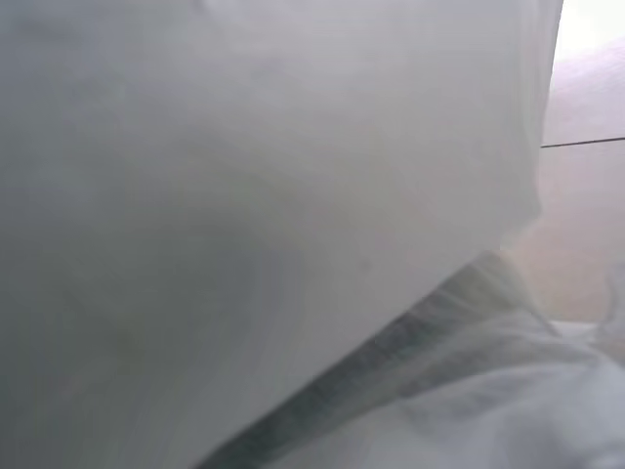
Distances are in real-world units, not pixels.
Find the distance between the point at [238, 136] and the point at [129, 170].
3.1 cm
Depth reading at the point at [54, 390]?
8.3 cm
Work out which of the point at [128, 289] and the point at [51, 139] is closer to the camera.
The point at [128, 289]
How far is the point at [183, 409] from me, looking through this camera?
11.8 cm
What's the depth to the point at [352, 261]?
15.6 cm
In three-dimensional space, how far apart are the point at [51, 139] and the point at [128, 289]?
7.9 cm
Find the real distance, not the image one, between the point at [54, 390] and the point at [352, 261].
10.6 cm
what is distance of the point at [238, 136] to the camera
10.7 cm
